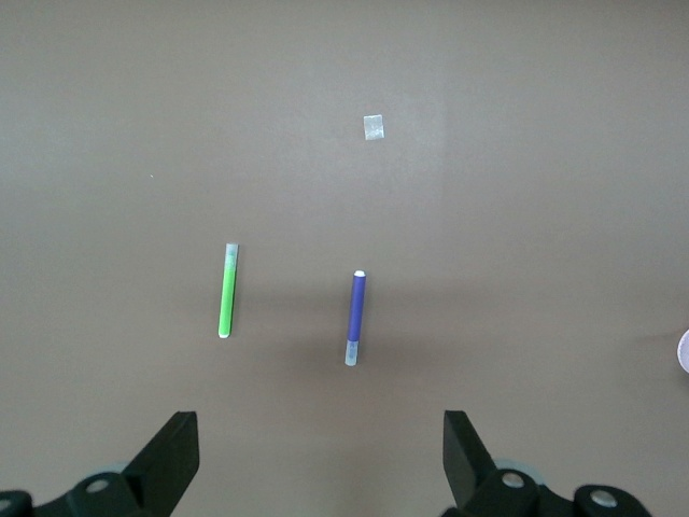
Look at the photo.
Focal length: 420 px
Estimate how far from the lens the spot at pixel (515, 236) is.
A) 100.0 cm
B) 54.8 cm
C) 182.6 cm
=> B)
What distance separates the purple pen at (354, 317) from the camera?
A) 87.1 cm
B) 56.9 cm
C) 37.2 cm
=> B)
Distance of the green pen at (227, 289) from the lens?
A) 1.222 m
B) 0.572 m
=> B)
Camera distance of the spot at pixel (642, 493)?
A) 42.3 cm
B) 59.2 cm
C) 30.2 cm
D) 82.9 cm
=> B)
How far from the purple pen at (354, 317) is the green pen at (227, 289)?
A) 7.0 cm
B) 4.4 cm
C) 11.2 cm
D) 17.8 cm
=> D)
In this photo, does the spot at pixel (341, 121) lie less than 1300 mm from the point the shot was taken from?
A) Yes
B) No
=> A)
